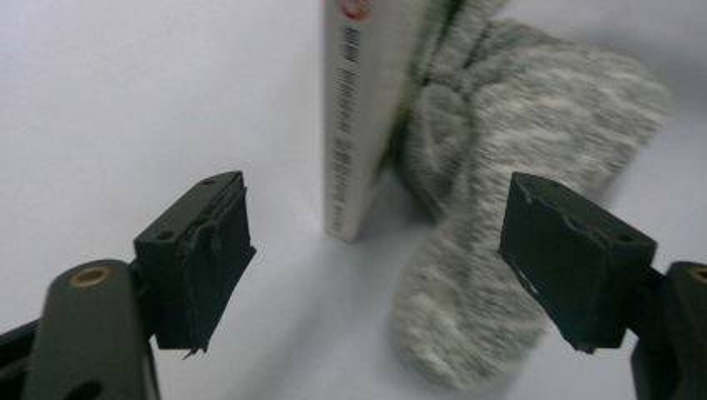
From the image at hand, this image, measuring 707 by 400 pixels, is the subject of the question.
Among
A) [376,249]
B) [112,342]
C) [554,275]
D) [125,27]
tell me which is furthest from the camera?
[125,27]

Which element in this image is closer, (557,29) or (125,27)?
(125,27)

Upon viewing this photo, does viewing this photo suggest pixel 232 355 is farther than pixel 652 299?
Yes

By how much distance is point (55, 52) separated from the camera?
22.4 cm

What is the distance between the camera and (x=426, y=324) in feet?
0.462

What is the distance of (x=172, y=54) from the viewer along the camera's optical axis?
231mm

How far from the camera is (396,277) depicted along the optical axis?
0.560ft

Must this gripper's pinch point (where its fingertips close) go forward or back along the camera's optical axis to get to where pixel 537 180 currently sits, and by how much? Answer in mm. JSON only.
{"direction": "back", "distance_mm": 20}

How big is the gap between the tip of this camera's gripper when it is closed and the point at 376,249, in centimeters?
6.5

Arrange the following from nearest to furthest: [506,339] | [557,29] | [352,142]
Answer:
[352,142] → [506,339] → [557,29]

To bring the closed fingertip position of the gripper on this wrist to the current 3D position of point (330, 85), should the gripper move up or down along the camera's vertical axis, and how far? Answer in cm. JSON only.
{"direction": "up", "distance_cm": 3.7}

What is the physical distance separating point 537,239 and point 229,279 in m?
0.076

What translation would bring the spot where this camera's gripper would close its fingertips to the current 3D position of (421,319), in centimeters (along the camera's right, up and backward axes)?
(1.7, -3.9, -2.9)

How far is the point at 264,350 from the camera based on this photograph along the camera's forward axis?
15.1 cm

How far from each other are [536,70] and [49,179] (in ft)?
0.766

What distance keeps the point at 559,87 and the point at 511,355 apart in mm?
106

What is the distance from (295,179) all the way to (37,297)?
12.4cm

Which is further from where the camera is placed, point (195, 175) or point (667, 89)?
point (667, 89)

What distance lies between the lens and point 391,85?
0.110m

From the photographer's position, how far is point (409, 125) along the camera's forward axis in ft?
0.573

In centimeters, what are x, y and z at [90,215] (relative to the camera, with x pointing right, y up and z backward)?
(-12.7, -0.7, -17.3)

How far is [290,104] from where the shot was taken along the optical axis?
8.57 inches

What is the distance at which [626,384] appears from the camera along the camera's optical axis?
15.4 cm

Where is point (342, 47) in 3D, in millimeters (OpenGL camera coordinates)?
(-3, 36, -84)

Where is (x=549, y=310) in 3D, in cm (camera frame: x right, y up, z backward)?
(4.6, -2.6, -8.5)

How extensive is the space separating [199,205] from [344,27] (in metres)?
0.051

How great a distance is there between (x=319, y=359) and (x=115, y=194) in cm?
12.9
